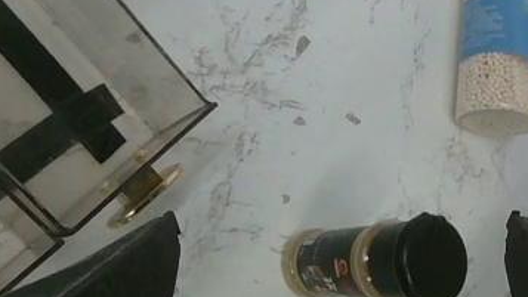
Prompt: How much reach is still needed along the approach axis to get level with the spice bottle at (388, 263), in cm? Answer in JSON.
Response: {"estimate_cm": 4}

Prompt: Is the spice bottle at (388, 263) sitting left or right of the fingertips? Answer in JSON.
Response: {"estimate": "right"}

